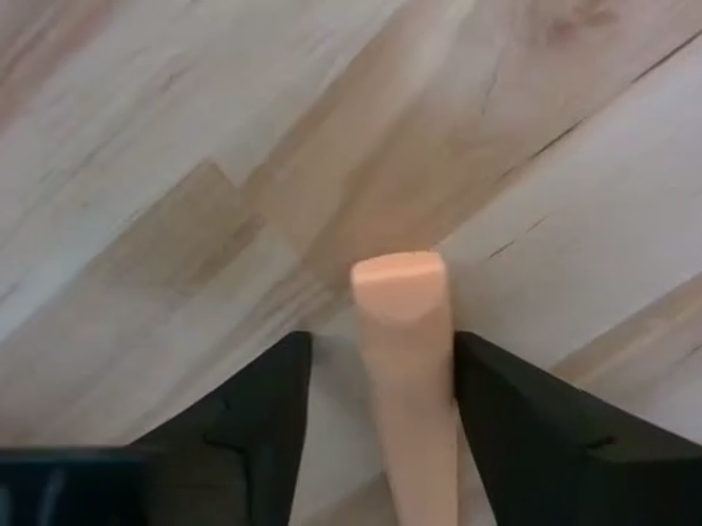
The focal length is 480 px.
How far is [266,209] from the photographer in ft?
0.300

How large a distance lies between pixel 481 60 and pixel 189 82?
0.168 feet

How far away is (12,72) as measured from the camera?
79 millimetres

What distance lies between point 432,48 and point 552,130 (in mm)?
27

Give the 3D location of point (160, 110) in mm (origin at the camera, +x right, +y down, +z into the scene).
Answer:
(-34, -27, 83)

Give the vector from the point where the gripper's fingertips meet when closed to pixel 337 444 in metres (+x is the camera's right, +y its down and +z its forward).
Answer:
(-0.010, 0.024, 0.005)

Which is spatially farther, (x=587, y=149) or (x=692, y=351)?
(x=692, y=351)

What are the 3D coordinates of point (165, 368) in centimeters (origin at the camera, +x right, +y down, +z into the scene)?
(-4.1, 2.4, 10.4)

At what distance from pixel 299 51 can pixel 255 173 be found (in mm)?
23

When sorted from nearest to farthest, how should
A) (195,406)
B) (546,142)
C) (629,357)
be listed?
(195,406)
(546,142)
(629,357)

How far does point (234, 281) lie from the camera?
97 mm

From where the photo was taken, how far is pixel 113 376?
0.341ft

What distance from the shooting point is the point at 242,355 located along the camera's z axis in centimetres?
10.4

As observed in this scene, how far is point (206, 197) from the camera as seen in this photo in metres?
0.090

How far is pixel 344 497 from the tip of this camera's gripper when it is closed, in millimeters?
44

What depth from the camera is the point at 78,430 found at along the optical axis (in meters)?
0.109

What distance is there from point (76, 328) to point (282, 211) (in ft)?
0.169

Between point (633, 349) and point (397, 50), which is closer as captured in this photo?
point (397, 50)

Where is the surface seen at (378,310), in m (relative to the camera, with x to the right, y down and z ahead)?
(0.005, 0.009, 0.088)

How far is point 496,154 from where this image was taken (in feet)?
0.295

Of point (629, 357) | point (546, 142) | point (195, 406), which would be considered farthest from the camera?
point (629, 357)

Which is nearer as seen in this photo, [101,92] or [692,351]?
[101,92]

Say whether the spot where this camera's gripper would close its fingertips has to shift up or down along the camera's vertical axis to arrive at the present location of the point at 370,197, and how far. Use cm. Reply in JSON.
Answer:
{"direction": "up", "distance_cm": 3.3}

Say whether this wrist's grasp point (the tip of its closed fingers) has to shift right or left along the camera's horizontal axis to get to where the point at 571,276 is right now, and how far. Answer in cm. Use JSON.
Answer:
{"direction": "right", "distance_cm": 4.0}

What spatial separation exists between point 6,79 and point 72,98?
0.011 metres

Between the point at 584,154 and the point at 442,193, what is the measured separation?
28 millimetres

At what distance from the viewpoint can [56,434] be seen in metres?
0.109
